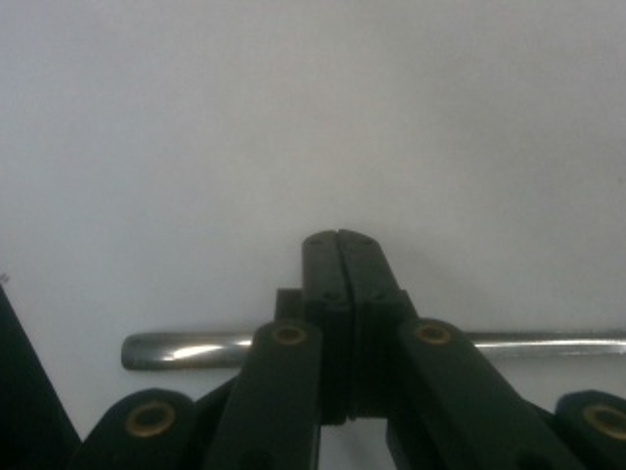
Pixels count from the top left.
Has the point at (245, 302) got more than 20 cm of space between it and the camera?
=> nope
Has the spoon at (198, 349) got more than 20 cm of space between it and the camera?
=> nope
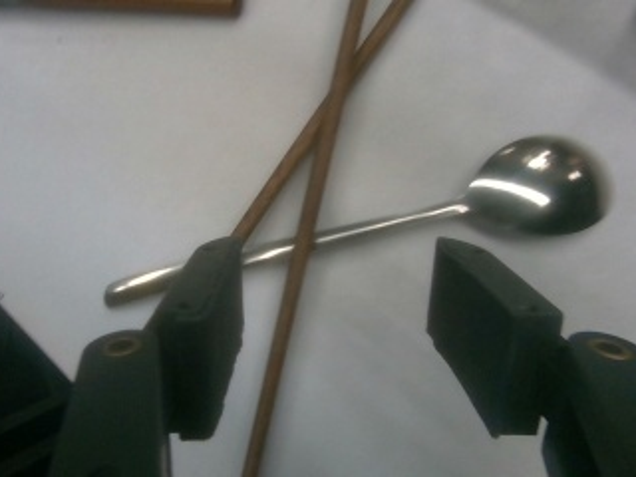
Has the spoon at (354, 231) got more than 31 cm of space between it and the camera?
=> nope
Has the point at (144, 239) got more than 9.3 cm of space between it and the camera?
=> yep
